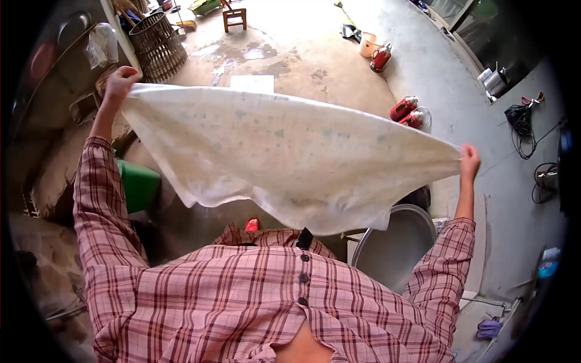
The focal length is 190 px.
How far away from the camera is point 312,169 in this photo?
0.432 metres

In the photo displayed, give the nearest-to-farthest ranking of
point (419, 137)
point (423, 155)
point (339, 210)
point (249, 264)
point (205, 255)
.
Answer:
point (249, 264), point (205, 255), point (419, 137), point (423, 155), point (339, 210)

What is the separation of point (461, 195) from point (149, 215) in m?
1.875

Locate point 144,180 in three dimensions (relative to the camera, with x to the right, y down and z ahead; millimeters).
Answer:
(-905, 60, 913)

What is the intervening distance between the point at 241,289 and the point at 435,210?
192.3cm

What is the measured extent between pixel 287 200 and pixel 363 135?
341 mm

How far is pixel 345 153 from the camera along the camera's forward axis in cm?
38.7

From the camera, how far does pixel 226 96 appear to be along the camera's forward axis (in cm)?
30.4

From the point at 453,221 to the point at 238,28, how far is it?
2.747 meters

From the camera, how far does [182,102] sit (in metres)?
0.301

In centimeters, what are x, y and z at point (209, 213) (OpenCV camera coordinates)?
(-57.5, 31.2, 124.5)

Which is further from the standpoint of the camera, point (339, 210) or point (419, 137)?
point (339, 210)

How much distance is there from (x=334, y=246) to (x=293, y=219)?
876 mm

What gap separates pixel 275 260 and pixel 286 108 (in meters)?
0.249

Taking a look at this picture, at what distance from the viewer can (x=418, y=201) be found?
4.076 feet

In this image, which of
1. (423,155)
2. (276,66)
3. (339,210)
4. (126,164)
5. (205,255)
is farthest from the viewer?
(276,66)

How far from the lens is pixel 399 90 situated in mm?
1638

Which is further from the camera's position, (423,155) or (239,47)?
(239,47)

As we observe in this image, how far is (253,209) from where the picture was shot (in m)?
1.268

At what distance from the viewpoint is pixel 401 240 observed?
3.473ft

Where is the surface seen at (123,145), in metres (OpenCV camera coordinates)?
(-1.620, -0.250, 1.272)

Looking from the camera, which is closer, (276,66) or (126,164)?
(126,164)

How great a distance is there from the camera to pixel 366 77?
5.742 ft
